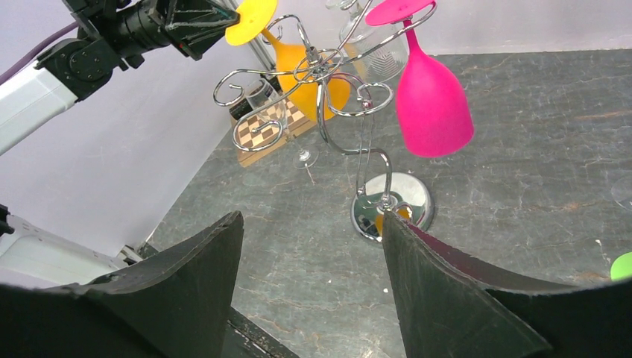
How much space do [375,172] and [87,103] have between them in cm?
67.3

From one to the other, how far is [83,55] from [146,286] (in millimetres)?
449

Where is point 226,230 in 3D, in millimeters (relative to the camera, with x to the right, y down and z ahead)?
(-33, 19, 121)

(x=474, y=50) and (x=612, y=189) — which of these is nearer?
(x=612, y=189)

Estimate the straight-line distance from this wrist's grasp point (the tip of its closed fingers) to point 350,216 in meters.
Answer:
0.452

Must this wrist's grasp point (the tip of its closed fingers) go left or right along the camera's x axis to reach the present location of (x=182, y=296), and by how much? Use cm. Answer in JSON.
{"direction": "left", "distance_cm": 3.2}

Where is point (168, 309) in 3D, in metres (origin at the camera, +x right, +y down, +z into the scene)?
(-0.034, 0.030, 0.073)

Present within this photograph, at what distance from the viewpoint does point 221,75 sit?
3.263 ft

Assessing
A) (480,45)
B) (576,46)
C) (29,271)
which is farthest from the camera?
(480,45)

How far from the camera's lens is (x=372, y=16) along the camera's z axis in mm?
324

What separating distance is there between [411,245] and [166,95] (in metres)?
0.919

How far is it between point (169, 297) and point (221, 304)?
0.043m

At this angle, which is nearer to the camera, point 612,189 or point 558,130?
point 612,189

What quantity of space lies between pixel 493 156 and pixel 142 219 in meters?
0.865

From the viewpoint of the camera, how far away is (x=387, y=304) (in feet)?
1.600

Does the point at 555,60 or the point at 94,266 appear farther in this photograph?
the point at 555,60

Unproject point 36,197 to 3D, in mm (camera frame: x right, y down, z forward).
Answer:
(-609, 37, 697)

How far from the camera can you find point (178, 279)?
0.079 metres

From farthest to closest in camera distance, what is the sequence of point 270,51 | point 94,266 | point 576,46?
point 270,51 → point 576,46 → point 94,266

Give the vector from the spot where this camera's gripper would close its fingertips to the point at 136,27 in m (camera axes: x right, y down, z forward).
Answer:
(-0.224, -0.210, 0.252)

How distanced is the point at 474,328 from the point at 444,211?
50.3cm

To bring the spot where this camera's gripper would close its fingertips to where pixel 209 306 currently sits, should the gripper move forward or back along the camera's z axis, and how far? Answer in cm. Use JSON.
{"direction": "back", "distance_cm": 4.8}

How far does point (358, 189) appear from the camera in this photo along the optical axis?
61.3 centimetres

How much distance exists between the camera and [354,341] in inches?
18.85

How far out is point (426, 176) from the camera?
23.00 inches

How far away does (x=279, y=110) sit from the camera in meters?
0.861

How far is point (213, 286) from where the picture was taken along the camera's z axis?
10.5cm
